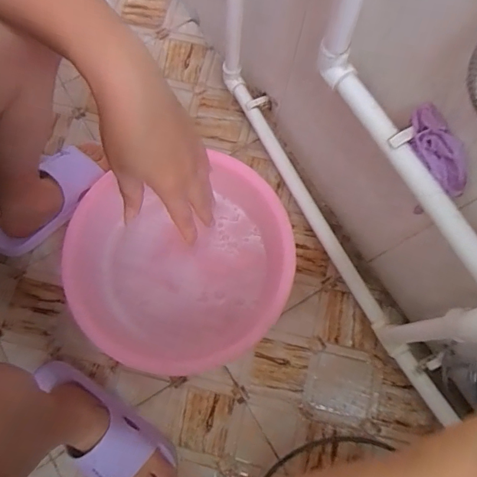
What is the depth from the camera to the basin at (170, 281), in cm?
62.6
